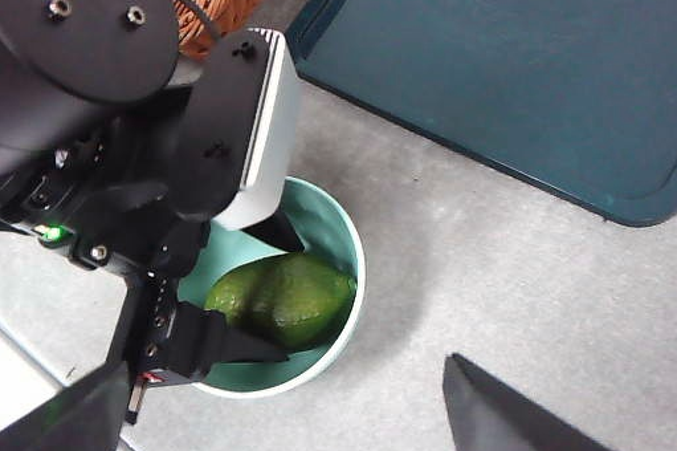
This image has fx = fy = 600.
the teal bowl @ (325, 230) distance to camera: 13.1 inches
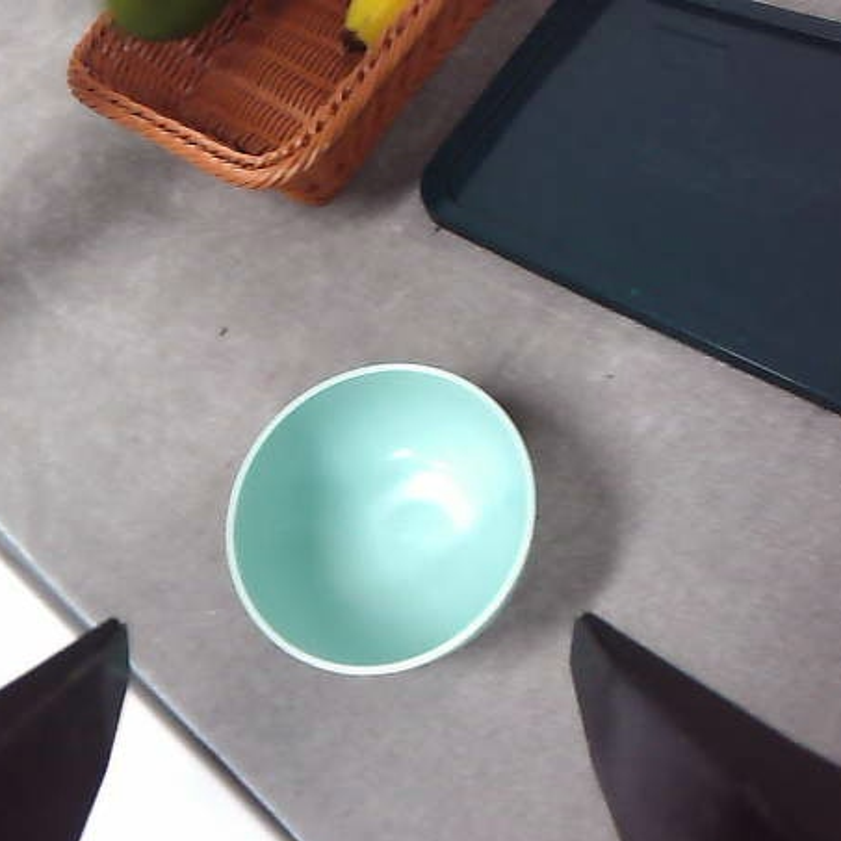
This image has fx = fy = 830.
the black tray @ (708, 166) distance to camera: 14.7 inches
